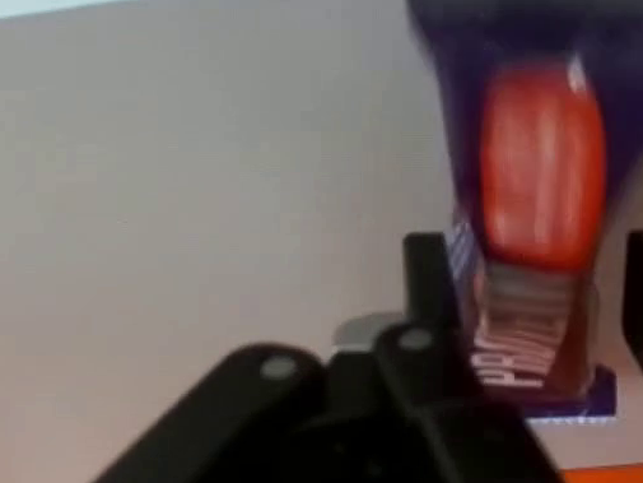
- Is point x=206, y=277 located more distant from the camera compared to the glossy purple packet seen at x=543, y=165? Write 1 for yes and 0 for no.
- 1
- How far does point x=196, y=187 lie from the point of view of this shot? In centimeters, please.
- It's about 18.1 centimeters away.
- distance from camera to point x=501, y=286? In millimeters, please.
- 154 millimeters from the camera.
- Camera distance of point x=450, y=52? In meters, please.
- I'd say 0.148 meters.
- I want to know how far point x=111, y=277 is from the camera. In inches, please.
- 8.0 inches, roughly.
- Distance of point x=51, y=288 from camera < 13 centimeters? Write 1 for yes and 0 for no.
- 0
